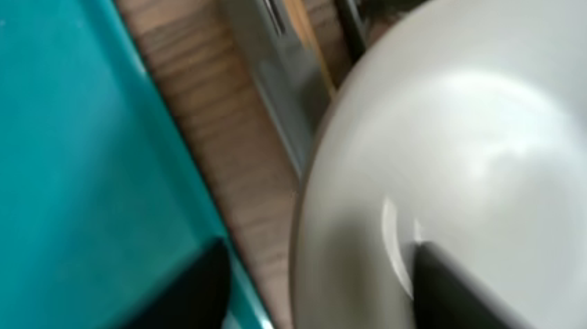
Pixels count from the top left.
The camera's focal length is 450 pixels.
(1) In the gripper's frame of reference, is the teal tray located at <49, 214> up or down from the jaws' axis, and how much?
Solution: The gripper should go 6.7 cm down.
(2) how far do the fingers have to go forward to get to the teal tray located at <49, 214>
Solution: 9.2 cm from the fingertips.
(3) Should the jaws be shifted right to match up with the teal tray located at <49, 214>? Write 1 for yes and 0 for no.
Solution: 0
